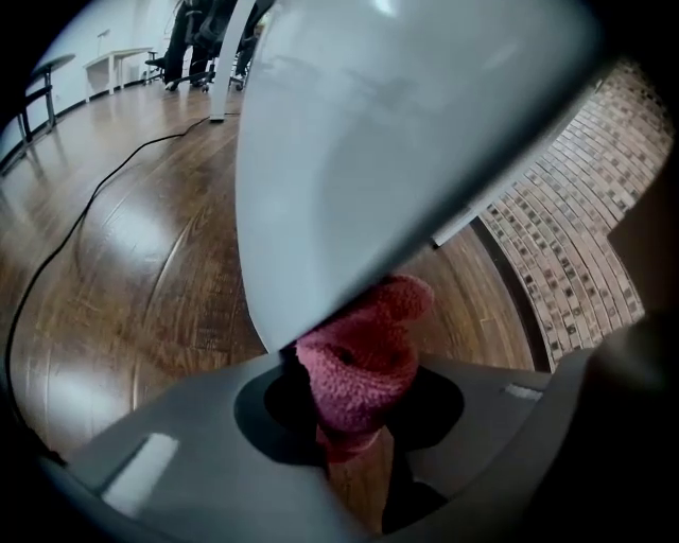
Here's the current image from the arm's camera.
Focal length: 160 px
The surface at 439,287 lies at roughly 34.9 centimeters from the camera.
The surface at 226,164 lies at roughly 27.4 centimeters from the camera.
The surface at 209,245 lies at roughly 18.1 centimeters from the camera.
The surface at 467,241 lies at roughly 69.0 centimeters from the camera.
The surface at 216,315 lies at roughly 14.7 centimeters from the camera.
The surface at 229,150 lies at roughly 30.8 centimeters from the camera.
